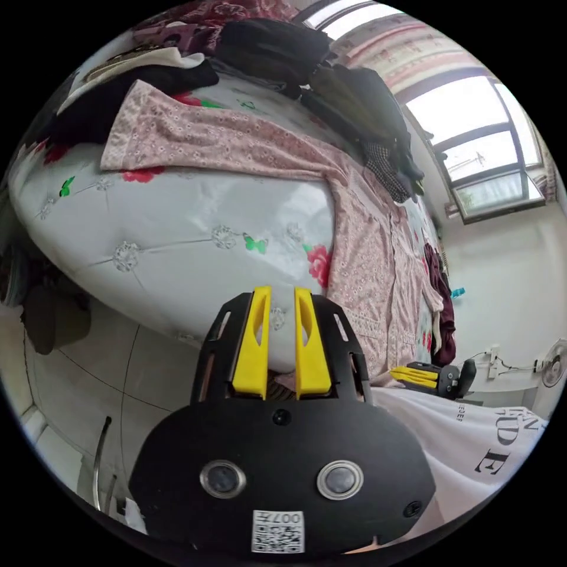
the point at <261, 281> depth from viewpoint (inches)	8
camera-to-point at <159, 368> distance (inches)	25
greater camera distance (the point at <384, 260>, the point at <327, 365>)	point at <384, 260>
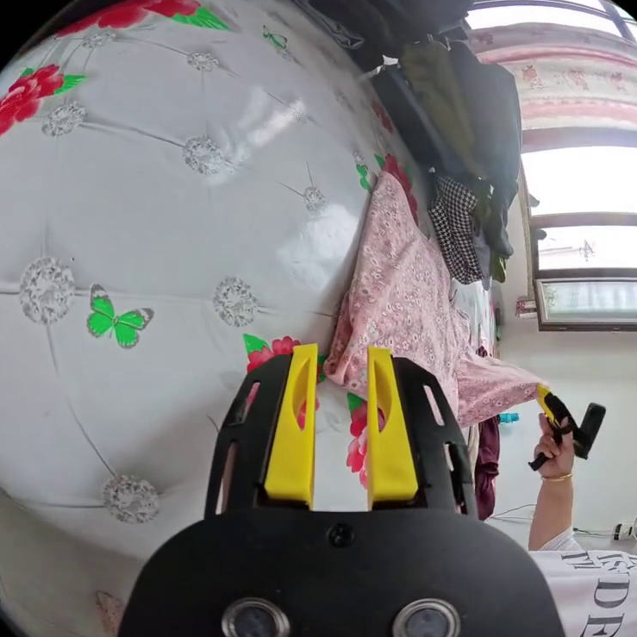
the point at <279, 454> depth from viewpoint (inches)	3
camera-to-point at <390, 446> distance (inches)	3
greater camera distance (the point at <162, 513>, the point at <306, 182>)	point at <306, 182>
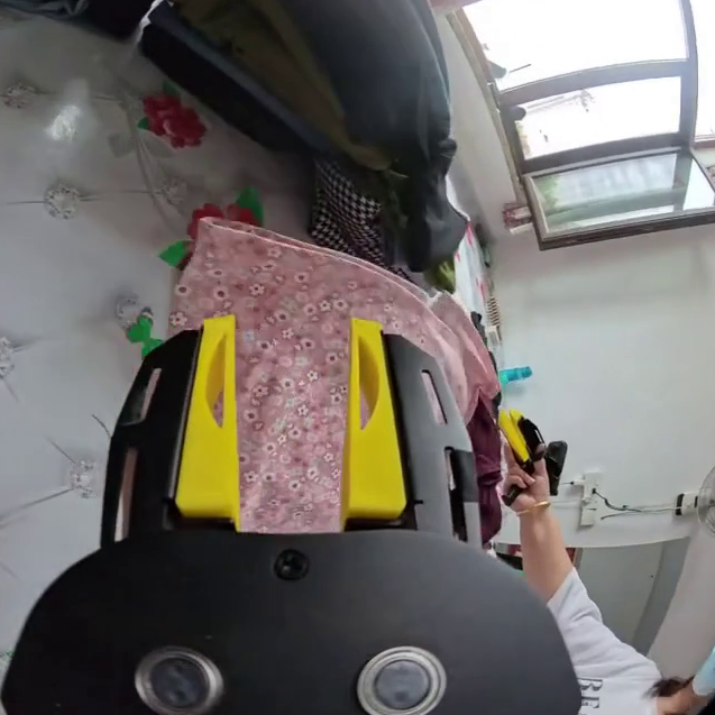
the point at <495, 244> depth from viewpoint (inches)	80
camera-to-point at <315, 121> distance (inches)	11
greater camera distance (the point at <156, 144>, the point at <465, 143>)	point at <465, 143>
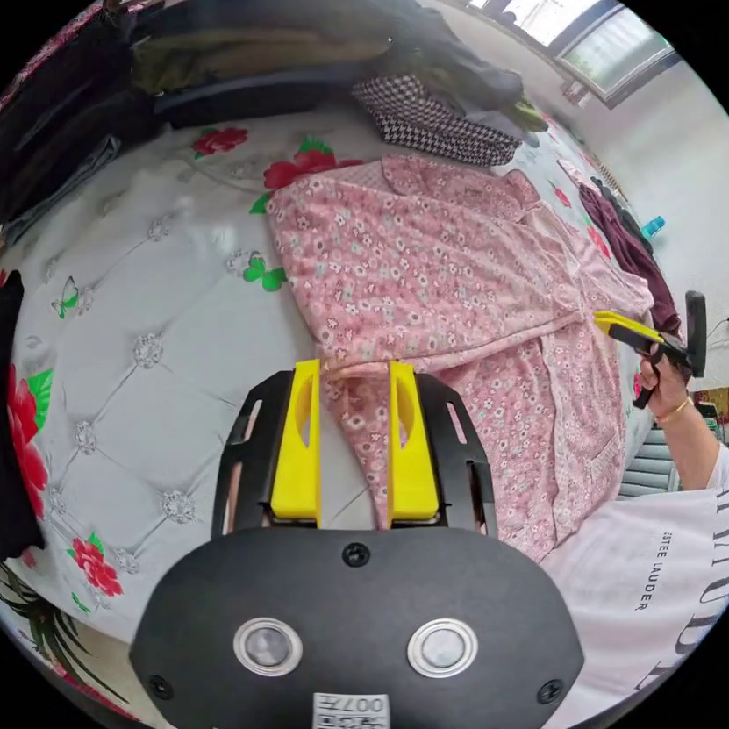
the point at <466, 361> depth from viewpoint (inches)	8
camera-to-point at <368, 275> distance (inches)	8
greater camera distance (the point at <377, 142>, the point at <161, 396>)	point at <377, 142>
